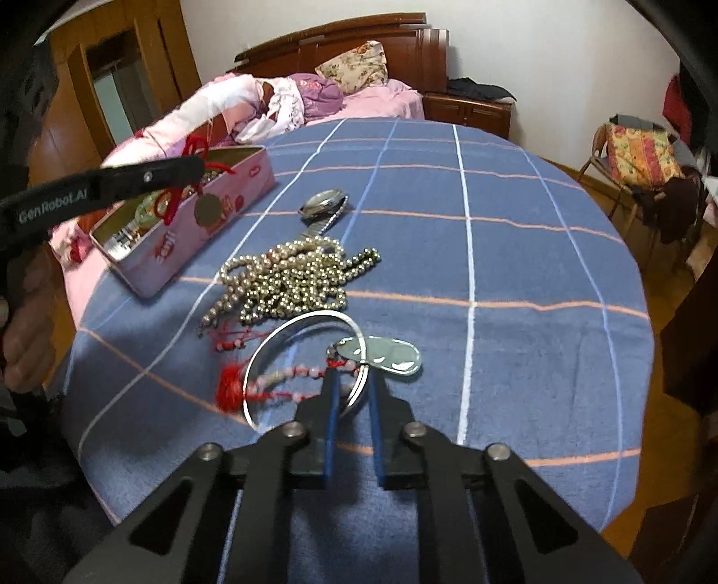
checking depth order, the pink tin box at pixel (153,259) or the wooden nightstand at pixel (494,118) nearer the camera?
the pink tin box
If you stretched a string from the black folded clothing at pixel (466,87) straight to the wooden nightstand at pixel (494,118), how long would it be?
32.2 centimeters
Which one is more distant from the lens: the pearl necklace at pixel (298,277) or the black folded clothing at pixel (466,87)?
the black folded clothing
